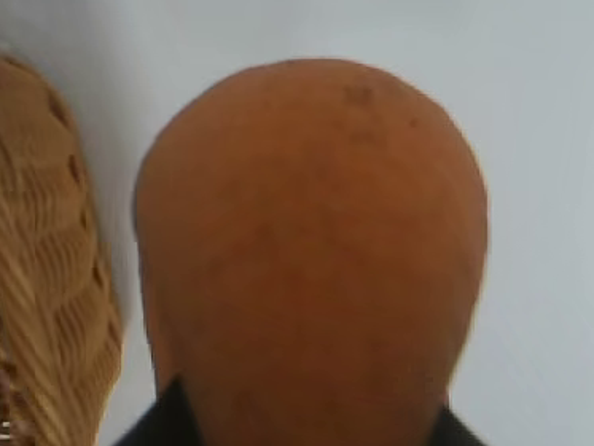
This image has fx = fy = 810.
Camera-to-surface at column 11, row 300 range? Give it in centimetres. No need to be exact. 23
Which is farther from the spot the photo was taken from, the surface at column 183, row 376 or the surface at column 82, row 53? surface at column 82, row 53
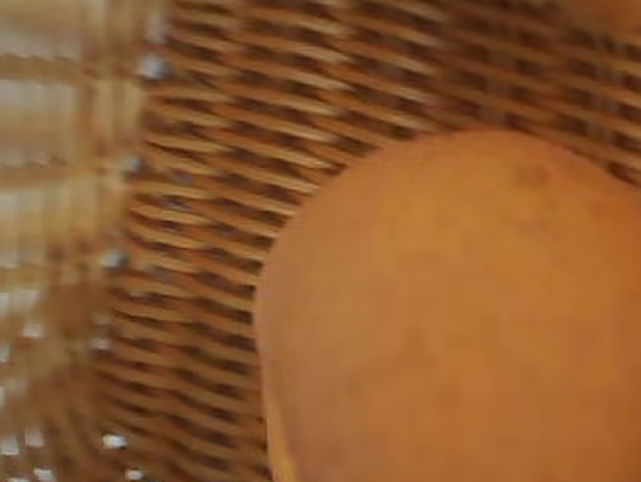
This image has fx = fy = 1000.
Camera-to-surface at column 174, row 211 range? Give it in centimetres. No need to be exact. 21
